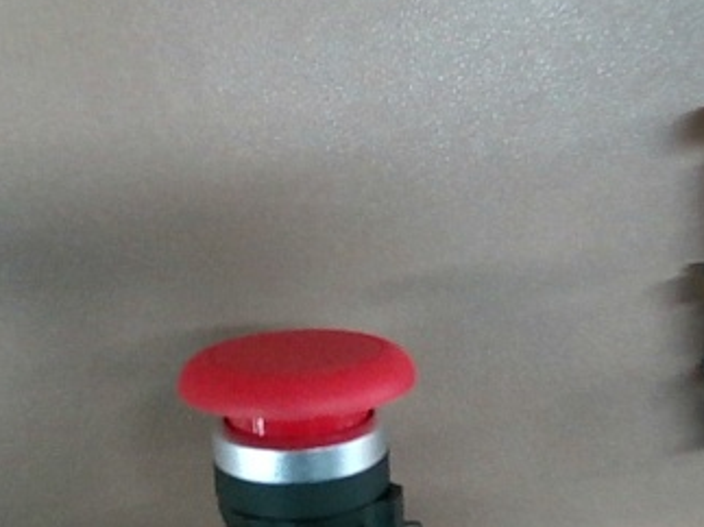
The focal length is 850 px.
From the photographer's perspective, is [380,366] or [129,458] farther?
[129,458]

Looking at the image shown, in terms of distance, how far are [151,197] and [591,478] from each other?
0.390 feet

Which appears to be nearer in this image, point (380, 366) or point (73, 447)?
point (380, 366)

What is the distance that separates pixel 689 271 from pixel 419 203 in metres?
0.063

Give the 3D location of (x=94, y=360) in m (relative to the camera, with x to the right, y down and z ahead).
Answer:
(-0.056, 0.021, 0.186)

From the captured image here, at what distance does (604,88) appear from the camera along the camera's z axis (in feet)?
0.595

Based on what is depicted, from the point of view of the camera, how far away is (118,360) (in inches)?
7.32

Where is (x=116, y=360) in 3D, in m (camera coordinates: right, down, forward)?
(-0.052, 0.021, 0.186)

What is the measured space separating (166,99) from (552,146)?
8.3 centimetres

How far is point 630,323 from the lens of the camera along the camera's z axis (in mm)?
190

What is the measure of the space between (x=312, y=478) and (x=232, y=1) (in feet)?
0.330

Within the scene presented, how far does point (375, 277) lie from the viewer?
18.6 centimetres

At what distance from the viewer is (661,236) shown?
18.7cm

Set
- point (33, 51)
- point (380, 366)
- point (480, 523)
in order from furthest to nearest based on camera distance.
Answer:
point (480, 523), point (33, 51), point (380, 366)

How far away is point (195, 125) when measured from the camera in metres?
0.179

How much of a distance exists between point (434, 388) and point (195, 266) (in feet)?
0.197

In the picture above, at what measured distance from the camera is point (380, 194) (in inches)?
7.20

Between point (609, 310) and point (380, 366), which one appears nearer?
point (380, 366)

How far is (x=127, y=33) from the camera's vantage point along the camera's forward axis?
175 mm

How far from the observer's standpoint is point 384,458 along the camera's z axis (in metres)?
0.136

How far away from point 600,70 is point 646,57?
10 millimetres

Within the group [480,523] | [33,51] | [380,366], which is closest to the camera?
[380,366]

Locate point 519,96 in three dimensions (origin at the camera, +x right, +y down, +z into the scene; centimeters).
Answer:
(3.6, -3.6, 18.1)
